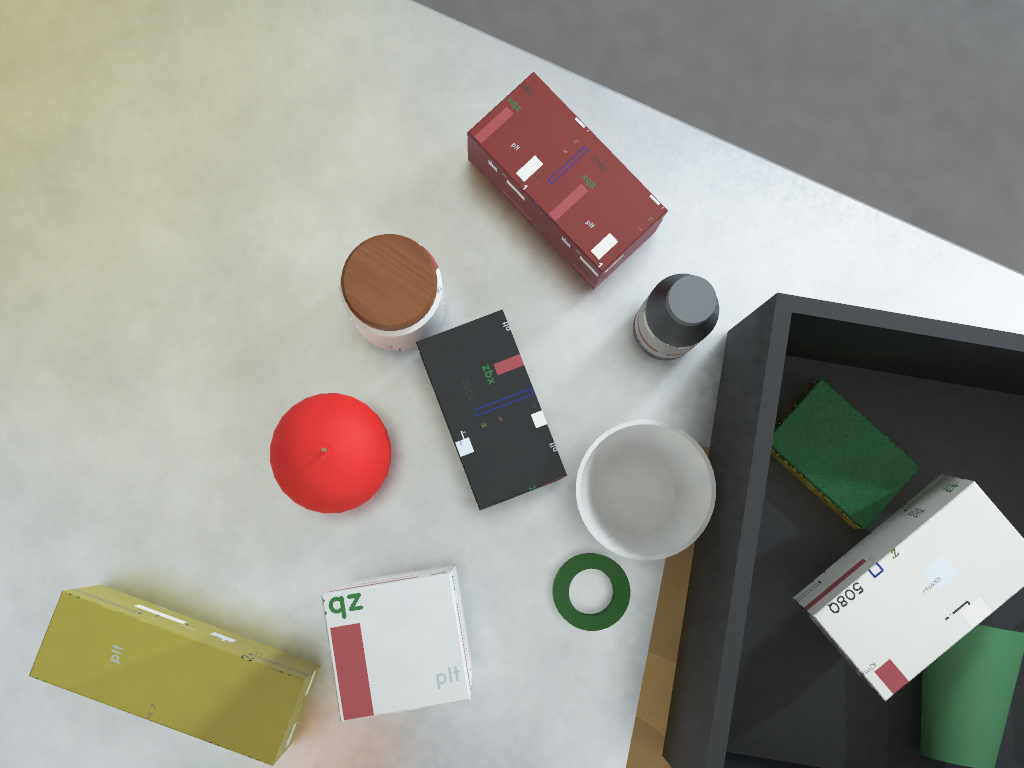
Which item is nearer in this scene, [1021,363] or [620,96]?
[1021,363]

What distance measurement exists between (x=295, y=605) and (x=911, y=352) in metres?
0.449

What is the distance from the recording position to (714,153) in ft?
3.352

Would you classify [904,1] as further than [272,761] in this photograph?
Yes

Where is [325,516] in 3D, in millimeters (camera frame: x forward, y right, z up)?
(990, -130, -93)

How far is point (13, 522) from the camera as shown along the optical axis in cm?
98.4

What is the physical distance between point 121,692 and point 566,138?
0.458m

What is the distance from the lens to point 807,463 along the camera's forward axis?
0.971 meters

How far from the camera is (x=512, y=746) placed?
3.205 ft

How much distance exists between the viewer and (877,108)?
1434mm

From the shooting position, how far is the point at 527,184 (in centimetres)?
94.3

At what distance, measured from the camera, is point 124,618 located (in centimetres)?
88.8

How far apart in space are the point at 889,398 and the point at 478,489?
0.307m

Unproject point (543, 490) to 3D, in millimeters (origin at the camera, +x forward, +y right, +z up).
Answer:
(995, 22, -75)

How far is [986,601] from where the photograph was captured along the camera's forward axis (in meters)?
0.867

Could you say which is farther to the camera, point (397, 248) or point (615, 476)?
point (615, 476)

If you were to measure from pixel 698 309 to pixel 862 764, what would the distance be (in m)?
0.348

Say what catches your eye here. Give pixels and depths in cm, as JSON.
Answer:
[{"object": "box", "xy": [491, 409], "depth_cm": 92.3}]
